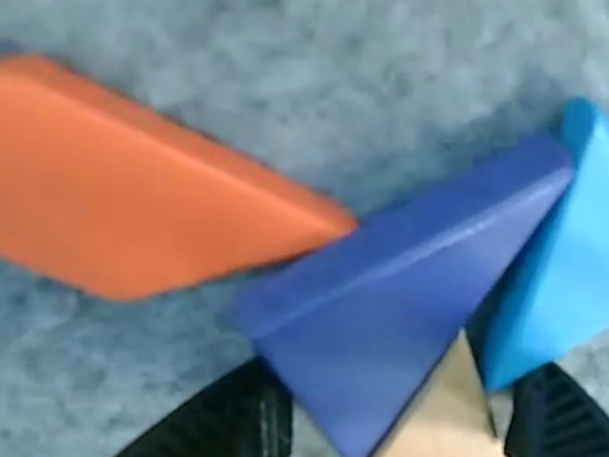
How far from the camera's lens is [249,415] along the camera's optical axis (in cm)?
10.4

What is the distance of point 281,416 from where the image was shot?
11.1cm

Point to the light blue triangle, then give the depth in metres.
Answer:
(588, 251), 0.094 metres

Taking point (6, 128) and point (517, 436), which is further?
point (517, 436)

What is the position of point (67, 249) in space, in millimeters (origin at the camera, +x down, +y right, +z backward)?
(3, -32, -93)

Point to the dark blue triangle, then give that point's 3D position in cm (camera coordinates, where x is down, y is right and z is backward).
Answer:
(401, 289), at (0.8, 1.3, -9.1)

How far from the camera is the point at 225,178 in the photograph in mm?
89

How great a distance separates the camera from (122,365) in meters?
0.115

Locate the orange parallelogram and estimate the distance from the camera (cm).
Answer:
[81, 190], 8.9 cm

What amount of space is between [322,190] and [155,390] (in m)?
0.048

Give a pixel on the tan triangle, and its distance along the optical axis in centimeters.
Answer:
[451,441], 11.4 centimeters

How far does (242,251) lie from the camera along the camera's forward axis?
95 millimetres

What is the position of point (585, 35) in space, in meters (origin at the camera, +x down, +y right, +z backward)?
(-0.025, 0.037, -0.089)

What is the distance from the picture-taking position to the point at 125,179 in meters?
0.089

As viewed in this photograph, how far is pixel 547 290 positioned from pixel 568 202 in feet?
0.049

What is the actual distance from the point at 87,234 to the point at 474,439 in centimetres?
7.1

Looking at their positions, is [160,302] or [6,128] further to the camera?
[160,302]

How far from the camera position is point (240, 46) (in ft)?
0.293

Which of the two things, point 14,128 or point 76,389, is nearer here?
point 14,128

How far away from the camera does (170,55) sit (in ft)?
0.295
